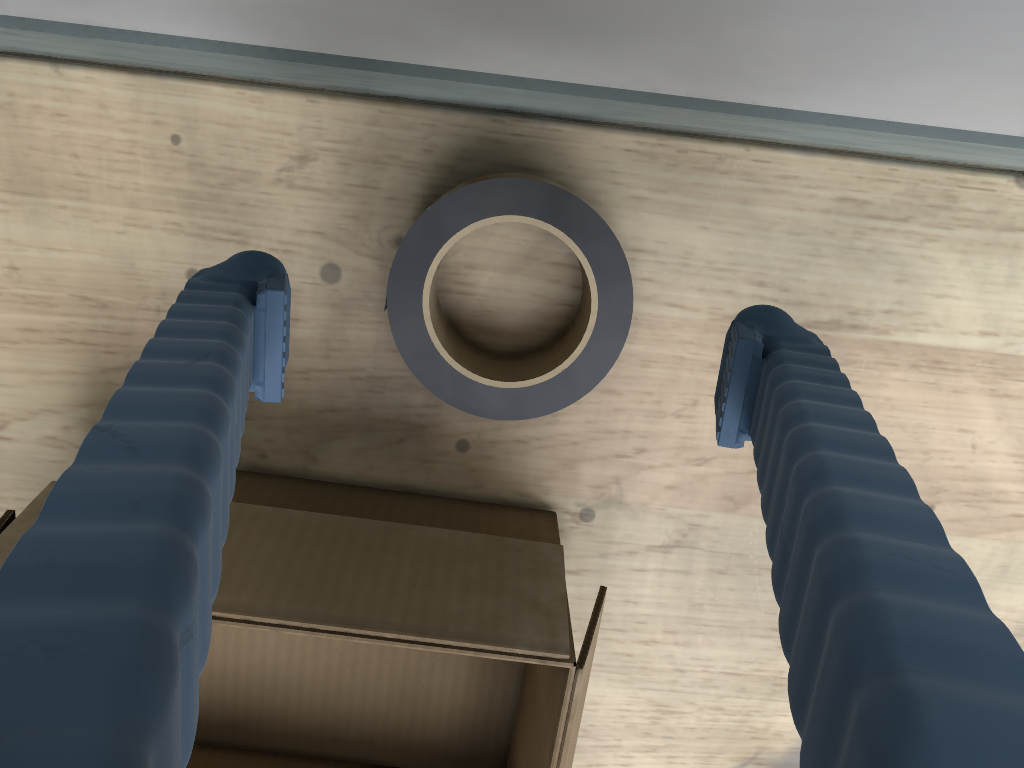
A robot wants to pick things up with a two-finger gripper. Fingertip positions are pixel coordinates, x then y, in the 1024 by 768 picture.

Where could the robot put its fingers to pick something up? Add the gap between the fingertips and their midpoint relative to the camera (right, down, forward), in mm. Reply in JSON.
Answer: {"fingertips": [[559, 291], [646, 289]], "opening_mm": 44, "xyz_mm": [45, -47, 413]}

